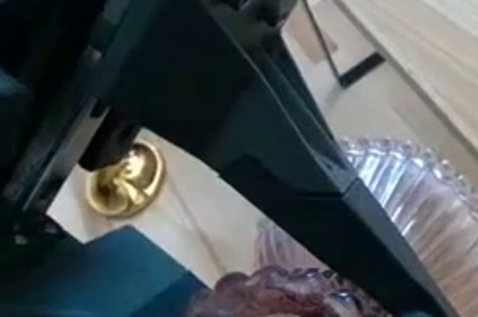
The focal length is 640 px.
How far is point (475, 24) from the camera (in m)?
0.287
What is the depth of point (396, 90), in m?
0.462
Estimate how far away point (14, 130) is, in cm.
11.5
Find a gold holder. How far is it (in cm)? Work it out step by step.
Location: (124, 186)
Edge pixels: (93, 209), (161, 159)
Span in pixels = √((161 - 93)² + (209 - 159)²) = 84 px
True span ≈ 6.6 cm
Depth = focal length · true span / span in pixels = 640 · 6.6 / 84 = 50.3 cm
